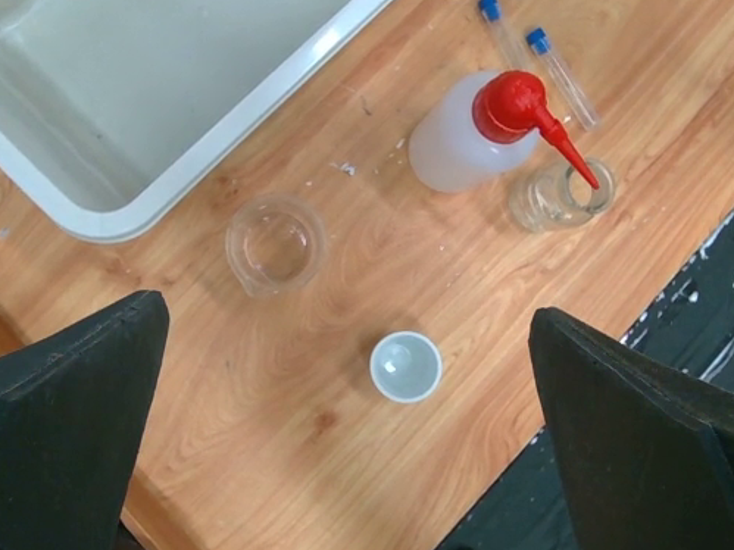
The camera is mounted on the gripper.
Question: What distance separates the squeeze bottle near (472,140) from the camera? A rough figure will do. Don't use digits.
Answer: Thirty-four centimetres

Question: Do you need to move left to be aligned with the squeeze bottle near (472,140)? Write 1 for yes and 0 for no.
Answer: 0

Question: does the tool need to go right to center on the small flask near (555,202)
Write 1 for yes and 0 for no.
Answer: 1

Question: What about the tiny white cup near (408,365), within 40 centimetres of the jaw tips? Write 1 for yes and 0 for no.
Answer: 1

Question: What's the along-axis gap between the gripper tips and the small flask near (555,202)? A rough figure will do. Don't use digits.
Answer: Twenty centimetres

